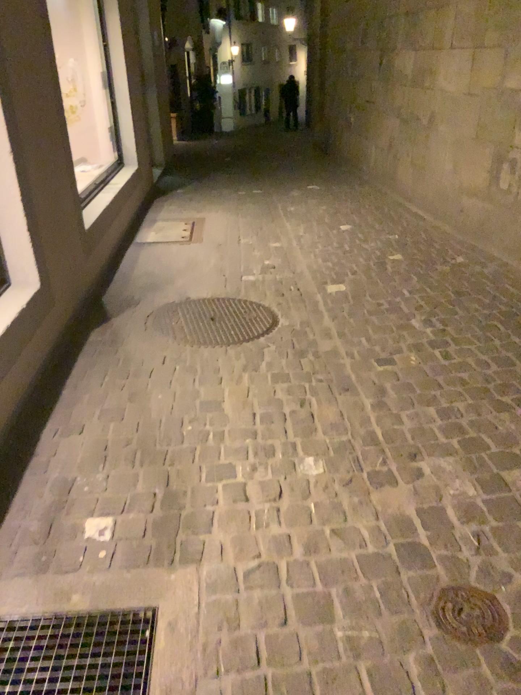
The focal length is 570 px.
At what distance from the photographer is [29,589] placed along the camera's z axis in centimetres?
162

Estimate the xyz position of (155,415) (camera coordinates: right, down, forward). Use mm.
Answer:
(-437, 315, 2395)

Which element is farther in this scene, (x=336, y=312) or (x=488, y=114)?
(x=488, y=114)

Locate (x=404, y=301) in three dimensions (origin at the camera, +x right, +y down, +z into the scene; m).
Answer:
(0.85, -0.23, 3.37)

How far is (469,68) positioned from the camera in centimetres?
402

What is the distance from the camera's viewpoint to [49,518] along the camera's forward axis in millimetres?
1872

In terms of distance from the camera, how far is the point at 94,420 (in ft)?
7.78

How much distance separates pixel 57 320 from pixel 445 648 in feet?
7.26

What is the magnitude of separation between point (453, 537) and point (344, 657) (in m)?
0.53

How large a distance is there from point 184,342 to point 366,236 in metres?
2.22

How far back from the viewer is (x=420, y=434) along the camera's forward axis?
2203 mm

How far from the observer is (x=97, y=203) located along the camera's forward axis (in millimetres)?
4285

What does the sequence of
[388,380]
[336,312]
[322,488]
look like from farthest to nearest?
[336,312] → [388,380] → [322,488]

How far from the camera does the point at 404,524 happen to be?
1.79 metres

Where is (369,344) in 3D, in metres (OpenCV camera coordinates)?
(0.55, 0.02, 2.89)

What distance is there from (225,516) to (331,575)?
1.33ft

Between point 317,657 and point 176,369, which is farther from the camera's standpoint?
point 176,369

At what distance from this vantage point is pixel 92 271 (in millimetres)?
3648

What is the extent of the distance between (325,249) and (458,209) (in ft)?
3.35

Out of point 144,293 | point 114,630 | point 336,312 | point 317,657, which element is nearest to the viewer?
point 317,657

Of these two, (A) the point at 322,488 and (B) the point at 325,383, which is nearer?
(A) the point at 322,488

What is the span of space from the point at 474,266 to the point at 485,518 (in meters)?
2.34

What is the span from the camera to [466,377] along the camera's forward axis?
2.54 m
